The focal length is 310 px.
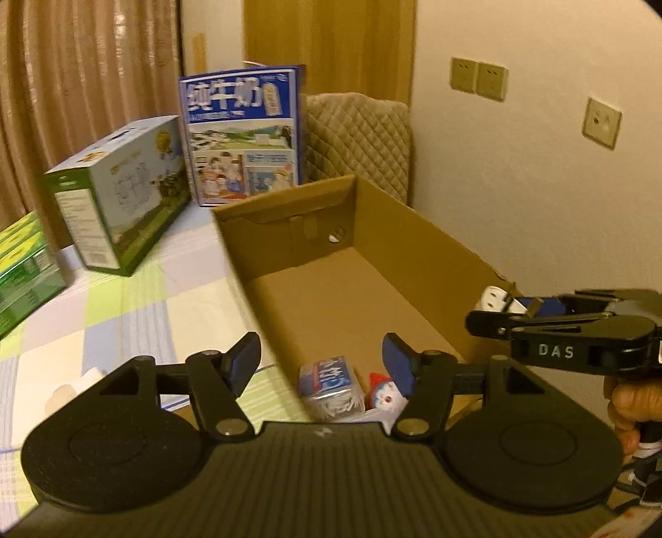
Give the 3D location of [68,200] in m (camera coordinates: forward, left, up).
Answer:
(0.355, 0.400, 0.099)

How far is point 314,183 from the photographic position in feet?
1.324

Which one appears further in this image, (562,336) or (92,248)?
(92,248)

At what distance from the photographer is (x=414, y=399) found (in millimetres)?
71

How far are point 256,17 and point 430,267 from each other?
587 millimetres

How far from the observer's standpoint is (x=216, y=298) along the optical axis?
1.374 ft

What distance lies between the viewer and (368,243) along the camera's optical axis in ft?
1.516

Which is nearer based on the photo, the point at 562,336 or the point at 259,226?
the point at 562,336

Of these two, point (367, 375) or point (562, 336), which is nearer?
point (562, 336)

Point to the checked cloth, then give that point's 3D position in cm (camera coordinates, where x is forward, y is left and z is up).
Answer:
[124,306], at (39.4, 29.9, -6.5)

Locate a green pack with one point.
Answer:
(21, 268)

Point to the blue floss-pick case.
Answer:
[329,383]

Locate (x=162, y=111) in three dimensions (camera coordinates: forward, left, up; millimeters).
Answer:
(1152, 732, 690)

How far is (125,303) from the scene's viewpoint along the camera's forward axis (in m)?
0.399

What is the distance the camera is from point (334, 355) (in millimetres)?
348

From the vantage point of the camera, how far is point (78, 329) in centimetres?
35.1

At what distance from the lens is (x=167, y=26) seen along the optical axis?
2.921 feet

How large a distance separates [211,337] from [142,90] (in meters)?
1.240

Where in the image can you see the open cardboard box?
(434,243)

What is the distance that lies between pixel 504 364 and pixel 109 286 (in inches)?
21.15

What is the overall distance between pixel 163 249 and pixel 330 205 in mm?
312
